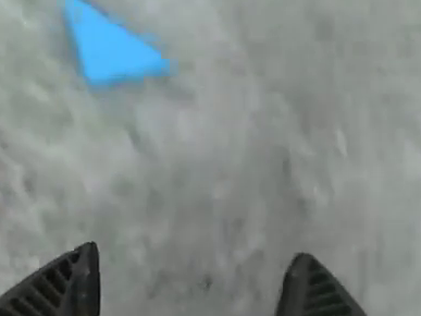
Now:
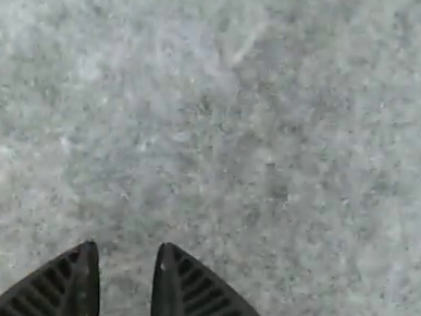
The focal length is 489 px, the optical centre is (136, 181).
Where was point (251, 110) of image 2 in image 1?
[240, 293]
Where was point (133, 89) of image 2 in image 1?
[160, 255]
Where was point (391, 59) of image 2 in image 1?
[349, 282]
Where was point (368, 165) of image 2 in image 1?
out of view
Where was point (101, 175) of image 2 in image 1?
[118, 313]
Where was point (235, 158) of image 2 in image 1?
out of view
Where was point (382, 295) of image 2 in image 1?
out of view
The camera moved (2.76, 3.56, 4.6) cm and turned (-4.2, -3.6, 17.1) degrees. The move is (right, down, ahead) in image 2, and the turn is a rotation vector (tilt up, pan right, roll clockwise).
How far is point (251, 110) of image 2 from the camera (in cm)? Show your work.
In image 1: (240, 293)
Lens distortion: small
Corrected for the turn = (240, 293) rotated by (4.2, 3.6, -17.1) degrees = (294, 218)
Disparity in y = 218 − 110 = 108 px
Pixels from centre = 218 − 181 = 37 px
Depth = (focal length × move down − pixels from centre × move ahead) ÷ disparity = (489 × 3.56 − 37 × 4.6) ÷ 108 = (1740.84 − 170.2) ÷ 108 = 1570.64 ÷ 108 = 14.5 cm
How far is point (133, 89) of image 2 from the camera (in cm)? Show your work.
In image 1: (160, 255)
Lens distortion: small
Corrected for the turn = (160, 255) rotated by (4.2, 3.6, -17.1) degrees = (206, 205)
Disparity in y = 205 − 89 = 116 px
Pixels from centre = 205 − 181 = 24 px
Depth = (focal length × move down − pixels from centre × move ahead) ÷ disparity = (489 × 3.56 − 24 × 4.6) ÷ 116 = (1740.84 − 110.4) ÷ 116 = 1630.44 ÷ 116 = 14.1 cm
